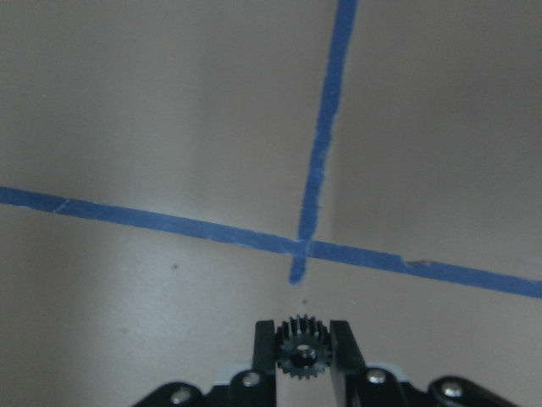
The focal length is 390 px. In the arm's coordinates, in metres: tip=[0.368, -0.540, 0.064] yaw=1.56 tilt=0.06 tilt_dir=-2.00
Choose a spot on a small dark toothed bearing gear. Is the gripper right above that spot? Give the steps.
Small dark toothed bearing gear: at (303, 348)
Where the gripper would land: (301, 345)
Offset right in the image ≈ 0.000 m
Offset up in the image ≈ 0.005 m
Image right, in the arm's axes = (cos(yaw), sin(yaw)) = (cos(1.56), sin(1.56)) = (0.011, 1.000)
Image up, in the arm's axes = (-sin(yaw), cos(yaw)) = (-1.000, 0.011)
Move = offset right * image right + offset up * image up = 0.000 * (0.011, 1.000) + 0.005 * (-1.000, 0.011) = (-0.005, 0.000) m
New position = tip + move = (0.368, -0.540) + (-0.005, 0.000) = (0.363, -0.540) m
Length of the move = sqrt((-0.005)^2 + 0.000^2) = 0.005 m
Lined up (within 0.02 m)? 0.005 < 0.02, so yes
